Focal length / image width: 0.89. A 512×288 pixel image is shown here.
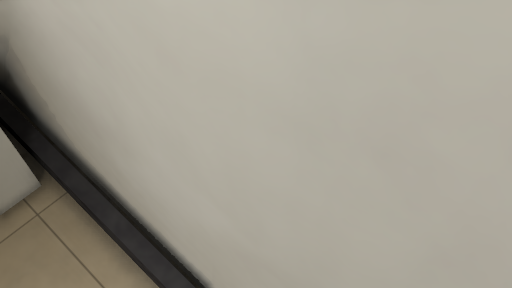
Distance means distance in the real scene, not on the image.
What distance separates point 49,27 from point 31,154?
65.6 cm

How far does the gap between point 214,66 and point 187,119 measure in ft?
0.37

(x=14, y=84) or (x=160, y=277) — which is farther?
(x=14, y=84)

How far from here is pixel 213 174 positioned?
49.3 cm

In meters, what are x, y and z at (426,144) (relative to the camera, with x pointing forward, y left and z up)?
(0.240, -0.089, 0.000)

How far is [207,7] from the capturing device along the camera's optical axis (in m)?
0.30

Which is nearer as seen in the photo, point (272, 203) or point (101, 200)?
point (272, 203)

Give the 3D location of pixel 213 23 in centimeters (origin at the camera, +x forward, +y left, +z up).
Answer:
(31.0, 2.9, 8.1)

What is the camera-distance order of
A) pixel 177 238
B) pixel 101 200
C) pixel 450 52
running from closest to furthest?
pixel 450 52 < pixel 177 238 < pixel 101 200

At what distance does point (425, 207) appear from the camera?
273 mm

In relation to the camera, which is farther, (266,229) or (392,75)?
(266,229)

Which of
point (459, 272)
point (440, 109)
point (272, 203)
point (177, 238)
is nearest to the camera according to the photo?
point (440, 109)

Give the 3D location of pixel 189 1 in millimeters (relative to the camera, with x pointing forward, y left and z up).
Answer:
(314, 45, 97)

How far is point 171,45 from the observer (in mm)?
374

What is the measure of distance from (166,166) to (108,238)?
530 millimetres

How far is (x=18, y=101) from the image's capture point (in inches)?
45.73

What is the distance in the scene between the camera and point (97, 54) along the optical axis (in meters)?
0.52

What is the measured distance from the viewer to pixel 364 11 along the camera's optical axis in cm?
21.4

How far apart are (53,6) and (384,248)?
0.44 m

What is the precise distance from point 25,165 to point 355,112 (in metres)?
0.96

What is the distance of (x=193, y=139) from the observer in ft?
1.54

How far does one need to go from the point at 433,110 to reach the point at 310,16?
7.9 centimetres

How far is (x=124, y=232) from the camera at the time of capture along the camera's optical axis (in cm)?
95.9
